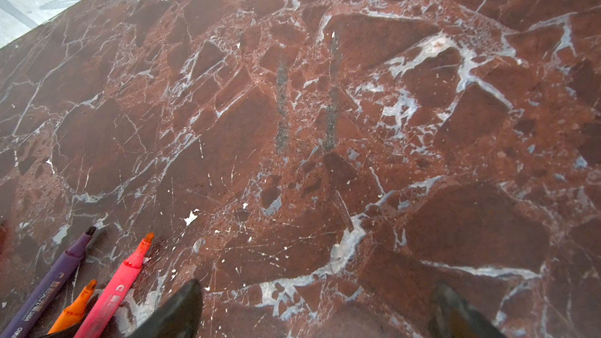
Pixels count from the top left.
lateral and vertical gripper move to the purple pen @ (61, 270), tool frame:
left by 22.0 centimeters, down by 10.4 centimeters
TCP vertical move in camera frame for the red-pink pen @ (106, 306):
down
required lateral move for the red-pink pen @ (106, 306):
left
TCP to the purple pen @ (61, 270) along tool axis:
9.4 centimeters
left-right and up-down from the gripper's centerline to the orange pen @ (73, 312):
left by 19.2 centimeters, down by 11.7 centimeters
